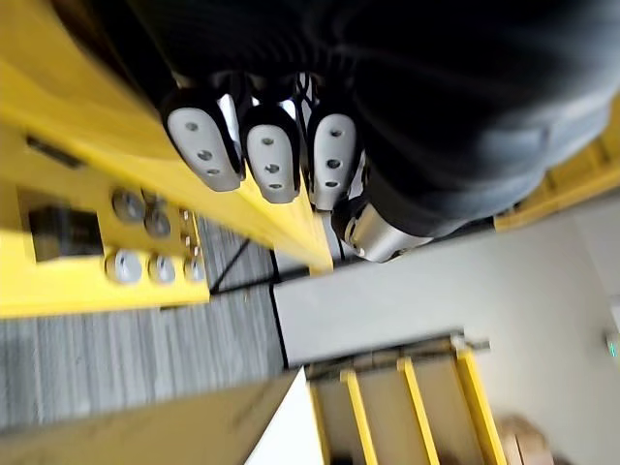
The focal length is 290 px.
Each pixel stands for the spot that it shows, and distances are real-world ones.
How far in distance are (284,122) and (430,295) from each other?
208.2 centimetres

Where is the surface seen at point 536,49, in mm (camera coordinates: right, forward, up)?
(34, 45, 30)

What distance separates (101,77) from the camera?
108mm

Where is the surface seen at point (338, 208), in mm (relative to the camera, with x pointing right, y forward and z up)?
(9, 136, 15)

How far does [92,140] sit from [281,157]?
0.391ft

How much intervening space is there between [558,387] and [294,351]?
65.19 inches

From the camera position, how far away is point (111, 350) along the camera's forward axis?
0.790 m

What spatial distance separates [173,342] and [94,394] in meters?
0.311

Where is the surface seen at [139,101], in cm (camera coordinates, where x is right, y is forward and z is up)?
(-7.6, 12.2, 5.9)

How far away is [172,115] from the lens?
0.078m

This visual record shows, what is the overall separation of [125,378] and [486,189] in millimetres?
1016

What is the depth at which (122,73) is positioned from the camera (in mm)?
107

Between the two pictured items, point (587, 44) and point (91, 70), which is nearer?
point (587, 44)

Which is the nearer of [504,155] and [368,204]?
[504,155]

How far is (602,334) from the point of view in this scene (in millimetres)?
1765

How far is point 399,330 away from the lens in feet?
6.419

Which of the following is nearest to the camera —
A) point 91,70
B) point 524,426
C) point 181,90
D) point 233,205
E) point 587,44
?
point 587,44

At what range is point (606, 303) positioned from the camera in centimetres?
180.1

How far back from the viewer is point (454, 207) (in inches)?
2.95

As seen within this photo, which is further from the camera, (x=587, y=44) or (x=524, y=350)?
(x=524, y=350)

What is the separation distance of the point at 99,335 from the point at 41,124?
33.31 inches

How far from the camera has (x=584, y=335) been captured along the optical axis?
1781mm

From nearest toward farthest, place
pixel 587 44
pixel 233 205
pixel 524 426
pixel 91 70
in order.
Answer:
1. pixel 587 44
2. pixel 91 70
3. pixel 233 205
4. pixel 524 426
